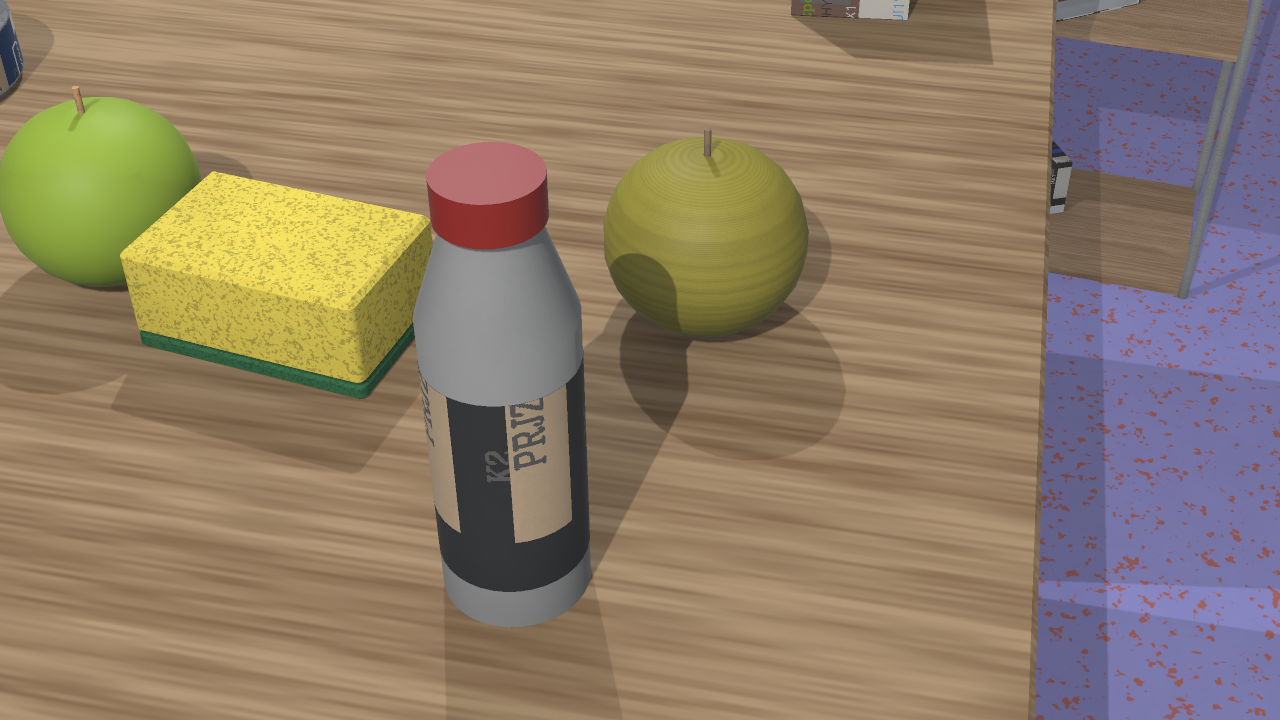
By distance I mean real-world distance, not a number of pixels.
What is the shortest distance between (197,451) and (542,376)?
170 mm

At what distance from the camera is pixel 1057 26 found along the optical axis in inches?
68.02

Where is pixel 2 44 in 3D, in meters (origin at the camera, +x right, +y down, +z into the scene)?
(-0.286, -0.142, 0.704)

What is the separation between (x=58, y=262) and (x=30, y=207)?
23mm

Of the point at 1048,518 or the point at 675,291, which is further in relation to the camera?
the point at 1048,518

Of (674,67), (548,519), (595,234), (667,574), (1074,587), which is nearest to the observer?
(548,519)

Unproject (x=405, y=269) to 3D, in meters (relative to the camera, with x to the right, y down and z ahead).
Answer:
(-0.082, -0.032, 0.550)

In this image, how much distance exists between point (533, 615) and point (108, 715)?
121 mm

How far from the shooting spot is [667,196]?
20.89 inches

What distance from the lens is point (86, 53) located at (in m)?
0.749

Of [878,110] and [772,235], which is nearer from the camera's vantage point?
[772,235]

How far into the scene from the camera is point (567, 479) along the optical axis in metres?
0.436

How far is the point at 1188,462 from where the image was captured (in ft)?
5.353

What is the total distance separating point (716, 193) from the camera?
0.528m

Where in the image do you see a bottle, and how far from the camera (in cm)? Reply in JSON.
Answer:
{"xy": [503, 390], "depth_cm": 40.5}

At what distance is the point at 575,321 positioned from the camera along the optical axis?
0.412m

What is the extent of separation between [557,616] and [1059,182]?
1625 mm

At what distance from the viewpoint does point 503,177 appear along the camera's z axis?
0.389 m
